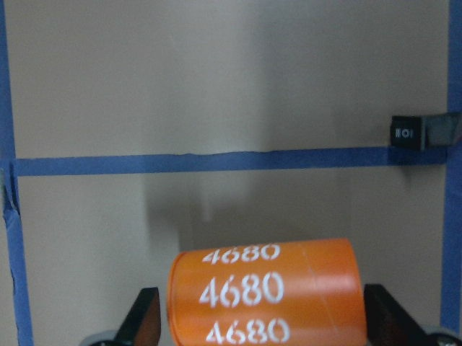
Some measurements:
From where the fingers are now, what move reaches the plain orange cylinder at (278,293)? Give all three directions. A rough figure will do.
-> Right 1cm / up 2cm / back 3cm
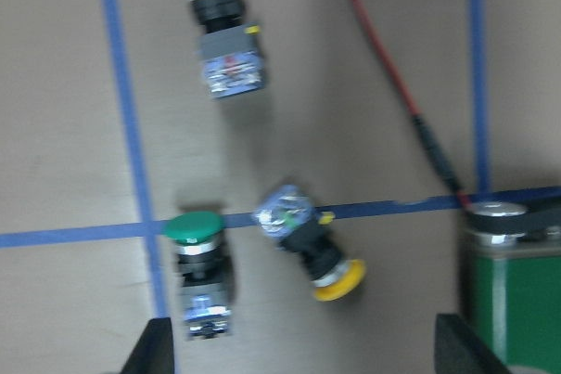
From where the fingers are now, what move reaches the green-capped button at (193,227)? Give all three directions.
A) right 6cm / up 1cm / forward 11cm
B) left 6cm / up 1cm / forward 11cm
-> B
